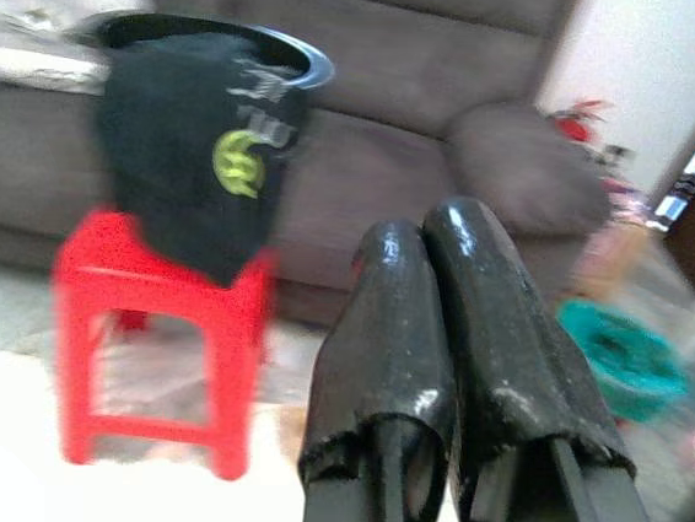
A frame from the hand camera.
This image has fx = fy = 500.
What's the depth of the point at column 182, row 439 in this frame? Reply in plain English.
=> Roughly 87.3 centimeters from the viewpoint.
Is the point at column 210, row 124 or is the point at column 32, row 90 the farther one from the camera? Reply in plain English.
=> The point at column 32, row 90 is the farther one.
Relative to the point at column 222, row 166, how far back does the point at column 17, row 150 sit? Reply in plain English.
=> by 40.8 centimeters
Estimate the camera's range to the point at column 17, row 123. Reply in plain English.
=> It's about 96.5 centimeters away.
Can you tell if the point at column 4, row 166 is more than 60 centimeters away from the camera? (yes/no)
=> Yes
